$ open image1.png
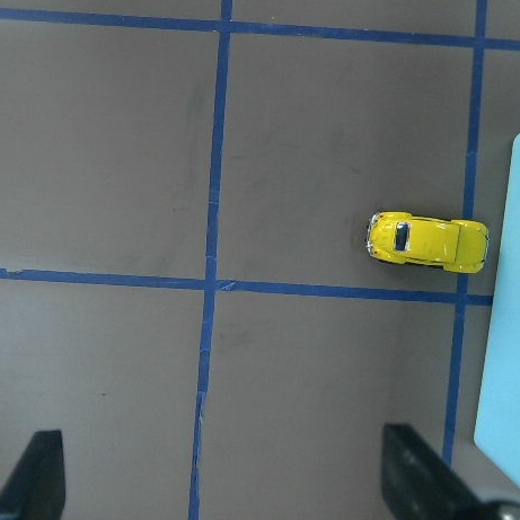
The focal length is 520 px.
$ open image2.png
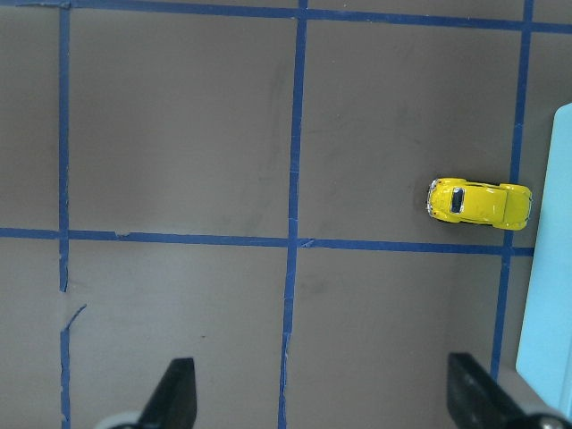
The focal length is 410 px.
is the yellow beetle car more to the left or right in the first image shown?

right

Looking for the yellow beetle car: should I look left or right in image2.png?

right

